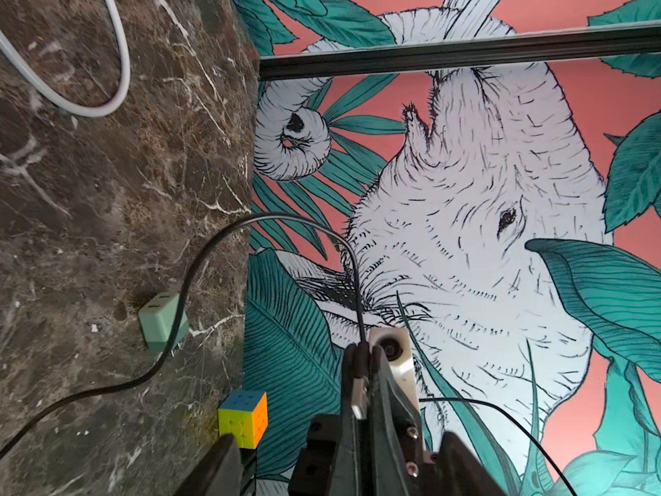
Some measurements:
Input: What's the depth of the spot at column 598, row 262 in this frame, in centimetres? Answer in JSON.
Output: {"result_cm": 58.9}
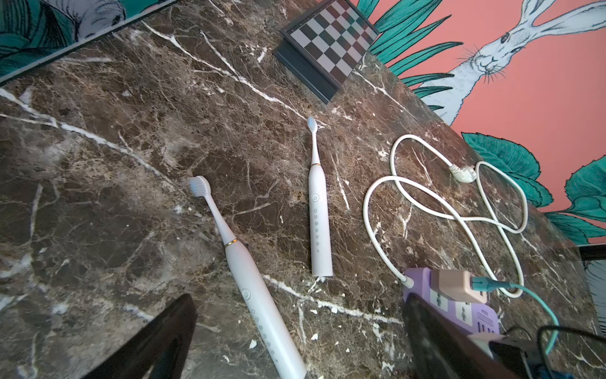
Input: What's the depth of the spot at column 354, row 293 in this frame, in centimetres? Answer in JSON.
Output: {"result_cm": 27.2}
